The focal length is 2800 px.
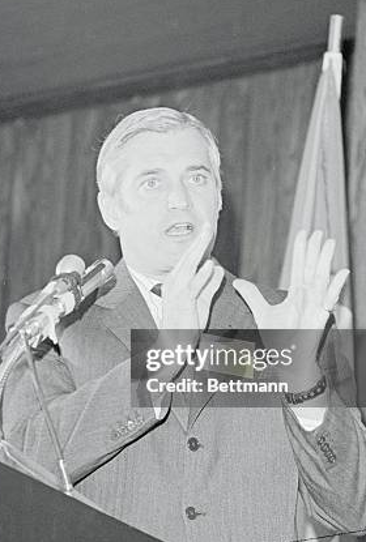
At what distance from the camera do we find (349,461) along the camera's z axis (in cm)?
640

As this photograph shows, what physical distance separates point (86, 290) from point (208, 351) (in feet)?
1.06

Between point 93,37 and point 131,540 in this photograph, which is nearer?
point 131,540

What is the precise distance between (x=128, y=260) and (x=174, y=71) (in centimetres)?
66

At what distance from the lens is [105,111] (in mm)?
6910

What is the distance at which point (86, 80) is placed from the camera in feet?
22.9

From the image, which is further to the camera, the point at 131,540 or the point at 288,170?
the point at 288,170

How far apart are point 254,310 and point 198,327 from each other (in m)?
0.24

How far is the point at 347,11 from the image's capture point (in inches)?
294

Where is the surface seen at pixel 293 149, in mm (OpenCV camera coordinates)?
(287, -316, 7297)

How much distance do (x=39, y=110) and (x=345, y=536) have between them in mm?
1301

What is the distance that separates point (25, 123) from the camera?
6969mm

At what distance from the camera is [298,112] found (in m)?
7.29

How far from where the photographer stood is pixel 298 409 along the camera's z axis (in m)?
6.49

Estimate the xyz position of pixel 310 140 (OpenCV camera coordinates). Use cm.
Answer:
(33, -34, 732)

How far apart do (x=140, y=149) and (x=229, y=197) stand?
1.02 ft

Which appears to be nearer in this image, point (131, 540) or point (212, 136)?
point (131, 540)

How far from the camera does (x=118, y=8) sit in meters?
6.98

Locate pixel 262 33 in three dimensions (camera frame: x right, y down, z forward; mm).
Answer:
(203, -610, 7188)

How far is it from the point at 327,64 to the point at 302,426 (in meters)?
1.23

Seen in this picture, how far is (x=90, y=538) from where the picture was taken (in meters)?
5.52
